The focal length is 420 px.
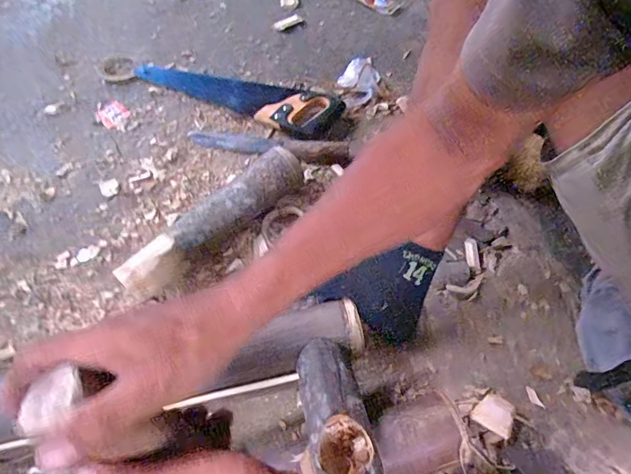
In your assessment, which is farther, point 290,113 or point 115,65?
point 115,65

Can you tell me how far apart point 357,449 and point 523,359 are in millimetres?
263

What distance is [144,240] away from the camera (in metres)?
0.70

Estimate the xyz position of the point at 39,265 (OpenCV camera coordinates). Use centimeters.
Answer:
(-44.4, 4.6, 67.0)

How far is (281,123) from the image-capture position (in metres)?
0.78

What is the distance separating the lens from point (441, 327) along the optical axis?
58.3cm

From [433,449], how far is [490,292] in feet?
0.80

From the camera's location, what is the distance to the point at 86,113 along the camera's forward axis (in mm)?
856

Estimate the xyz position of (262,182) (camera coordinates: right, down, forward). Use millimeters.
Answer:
(-83, -87, 658)

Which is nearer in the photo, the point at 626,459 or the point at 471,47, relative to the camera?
the point at 471,47

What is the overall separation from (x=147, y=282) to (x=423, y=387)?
0.41m

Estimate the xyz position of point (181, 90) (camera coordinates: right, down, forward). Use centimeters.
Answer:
(-27.8, -30.3, 86.3)

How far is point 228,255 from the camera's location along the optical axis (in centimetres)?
65.7

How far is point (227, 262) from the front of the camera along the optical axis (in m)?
0.66

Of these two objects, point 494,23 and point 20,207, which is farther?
point 20,207

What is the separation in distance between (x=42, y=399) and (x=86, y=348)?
0.110 ft

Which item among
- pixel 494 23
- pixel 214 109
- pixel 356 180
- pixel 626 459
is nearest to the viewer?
pixel 494 23

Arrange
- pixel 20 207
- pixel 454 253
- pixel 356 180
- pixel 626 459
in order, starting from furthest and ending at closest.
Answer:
1. pixel 20 207
2. pixel 454 253
3. pixel 626 459
4. pixel 356 180

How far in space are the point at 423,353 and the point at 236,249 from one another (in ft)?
1.05

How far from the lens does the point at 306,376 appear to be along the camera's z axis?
48.3 centimetres

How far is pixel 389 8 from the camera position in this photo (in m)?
0.98

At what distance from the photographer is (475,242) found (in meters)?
0.65

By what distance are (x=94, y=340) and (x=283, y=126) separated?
23.41 inches
